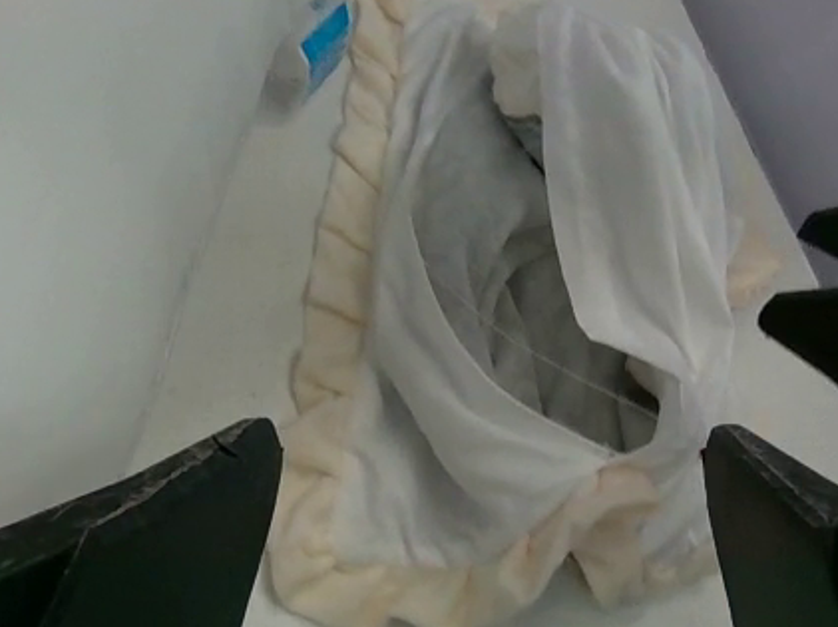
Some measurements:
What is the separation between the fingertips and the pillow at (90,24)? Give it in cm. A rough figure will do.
22 cm

